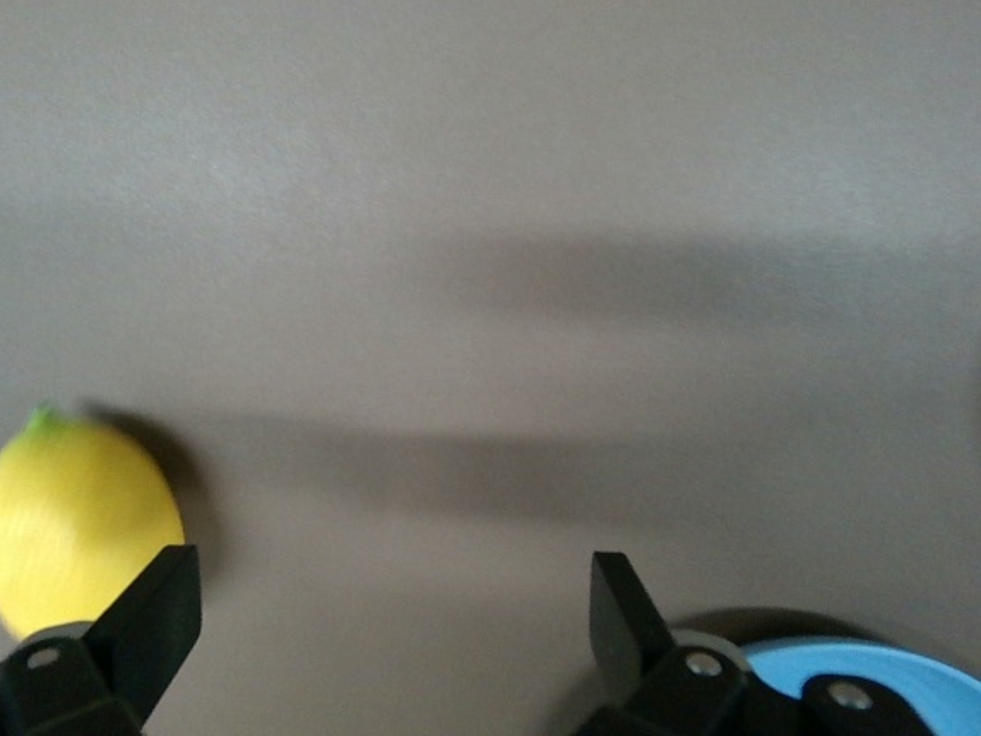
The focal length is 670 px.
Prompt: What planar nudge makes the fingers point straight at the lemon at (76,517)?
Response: Left by 9.1 cm, then up by 0.9 cm

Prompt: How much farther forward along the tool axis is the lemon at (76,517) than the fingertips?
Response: 2.1 cm

